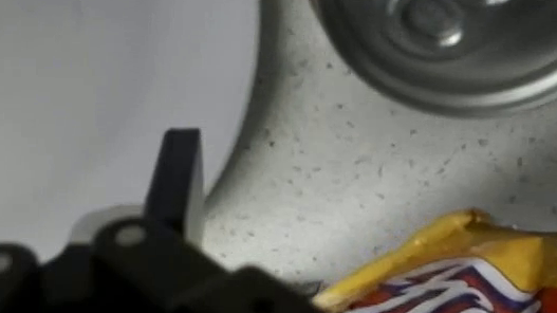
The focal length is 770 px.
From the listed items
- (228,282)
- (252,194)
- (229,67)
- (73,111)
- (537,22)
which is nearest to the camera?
(228,282)

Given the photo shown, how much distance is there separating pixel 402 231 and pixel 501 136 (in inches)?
2.00

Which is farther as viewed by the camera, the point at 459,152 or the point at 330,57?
the point at 459,152

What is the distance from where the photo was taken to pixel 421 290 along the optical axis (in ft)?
0.764

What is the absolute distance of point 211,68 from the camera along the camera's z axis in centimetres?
23.4

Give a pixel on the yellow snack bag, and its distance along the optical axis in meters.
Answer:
[490, 274], 0.220 meters

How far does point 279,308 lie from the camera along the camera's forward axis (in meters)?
0.092

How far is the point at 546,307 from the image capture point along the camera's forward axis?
0.227m

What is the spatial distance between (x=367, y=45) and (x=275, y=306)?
0.051 metres

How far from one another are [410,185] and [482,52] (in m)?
0.148

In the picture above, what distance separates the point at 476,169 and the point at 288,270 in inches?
3.13

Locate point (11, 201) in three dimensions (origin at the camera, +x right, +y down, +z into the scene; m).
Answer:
(-0.094, 0.015, 0.274)

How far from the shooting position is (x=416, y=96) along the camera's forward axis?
0.433ft

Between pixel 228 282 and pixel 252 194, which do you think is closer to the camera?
pixel 228 282

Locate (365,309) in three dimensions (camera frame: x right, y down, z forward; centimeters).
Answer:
(2.6, 4.5, 23.8)

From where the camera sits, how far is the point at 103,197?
269mm

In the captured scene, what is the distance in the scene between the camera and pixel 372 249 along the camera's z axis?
0.289 metres

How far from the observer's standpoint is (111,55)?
24.0cm
